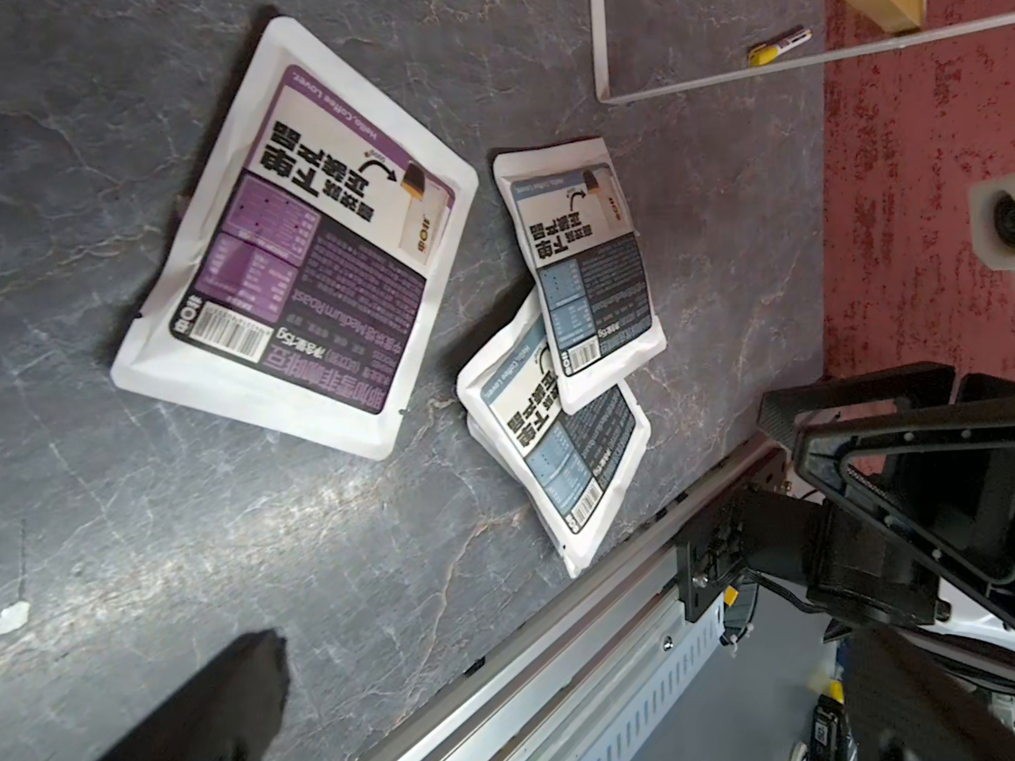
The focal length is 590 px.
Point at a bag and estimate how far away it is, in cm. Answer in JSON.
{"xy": [282, 324], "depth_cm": 19.8}
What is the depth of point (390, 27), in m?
0.237
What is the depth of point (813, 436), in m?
0.188
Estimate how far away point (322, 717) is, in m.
0.229
